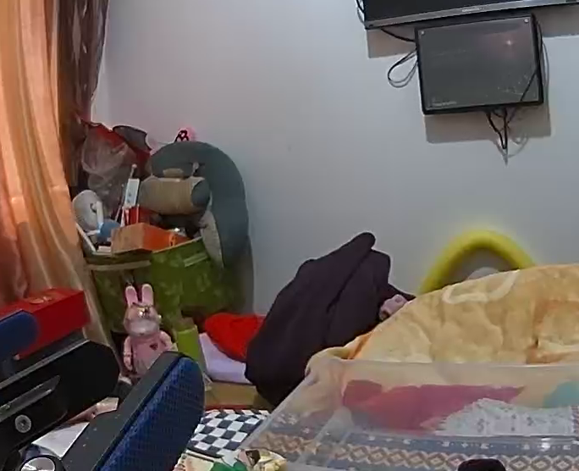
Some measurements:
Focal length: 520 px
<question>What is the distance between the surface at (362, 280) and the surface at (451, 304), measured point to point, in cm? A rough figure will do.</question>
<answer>24</answer>
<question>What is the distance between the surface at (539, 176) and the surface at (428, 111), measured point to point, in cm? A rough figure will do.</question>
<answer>42</answer>
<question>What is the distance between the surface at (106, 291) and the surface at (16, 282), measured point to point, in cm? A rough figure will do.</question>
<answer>37</answer>
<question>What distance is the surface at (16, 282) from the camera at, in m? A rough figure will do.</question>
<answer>1.81</answer>
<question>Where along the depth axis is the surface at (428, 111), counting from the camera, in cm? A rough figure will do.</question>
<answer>162</answer>
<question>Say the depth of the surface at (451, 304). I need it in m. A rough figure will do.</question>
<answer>0.98</answer>
